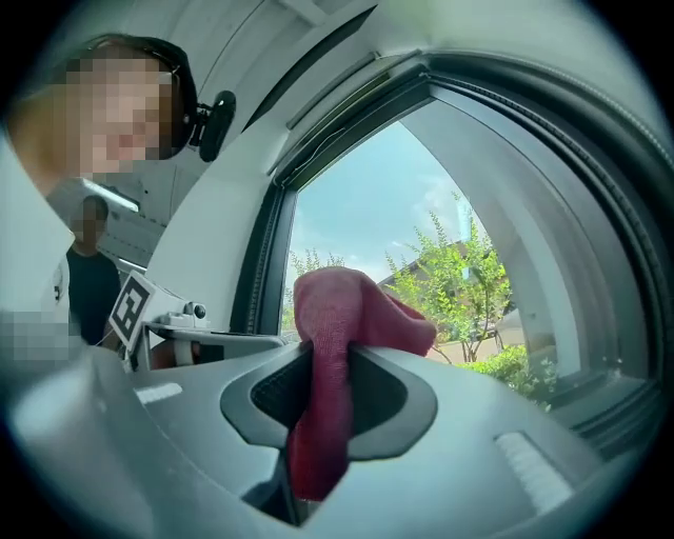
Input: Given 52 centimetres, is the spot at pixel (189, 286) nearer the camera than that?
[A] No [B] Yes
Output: B
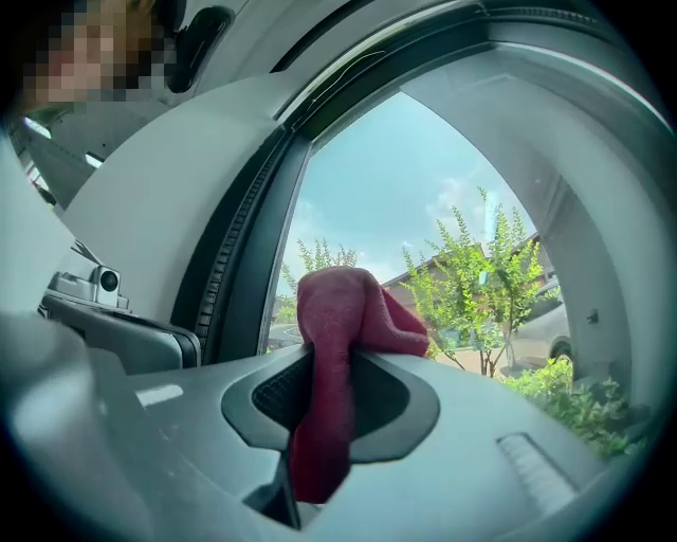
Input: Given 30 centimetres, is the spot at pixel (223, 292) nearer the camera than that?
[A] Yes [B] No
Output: A
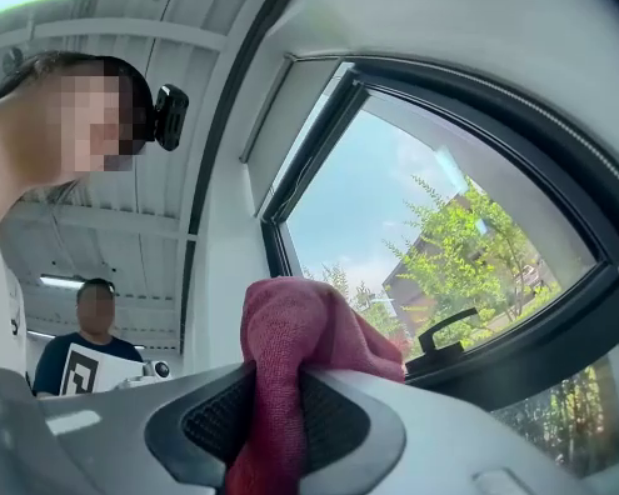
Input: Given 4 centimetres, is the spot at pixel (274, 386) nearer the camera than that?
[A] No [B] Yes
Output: A
